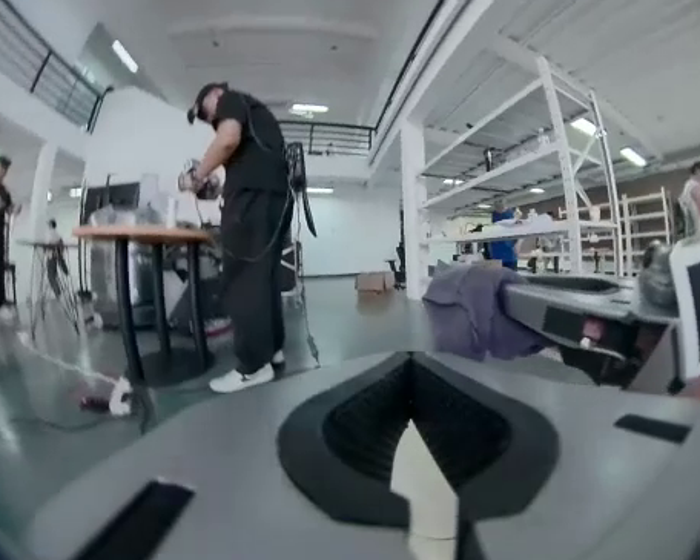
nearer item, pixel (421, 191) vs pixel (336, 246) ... pixel (421, 191)
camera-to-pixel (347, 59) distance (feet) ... 14.0
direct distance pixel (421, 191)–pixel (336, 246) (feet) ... 11.7
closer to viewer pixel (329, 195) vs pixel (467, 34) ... pixel (467, 34)
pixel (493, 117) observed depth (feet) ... 3.8
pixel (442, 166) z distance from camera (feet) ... 7.2
